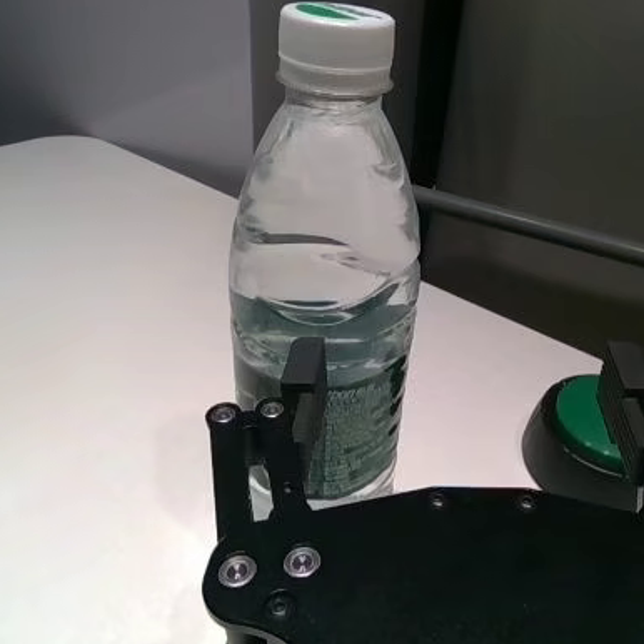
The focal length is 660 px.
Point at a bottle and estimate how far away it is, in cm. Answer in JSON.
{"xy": [326, 246], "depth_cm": 17.5}
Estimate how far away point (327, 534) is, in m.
0.11
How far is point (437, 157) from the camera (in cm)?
90.5
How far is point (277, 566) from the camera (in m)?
0.10
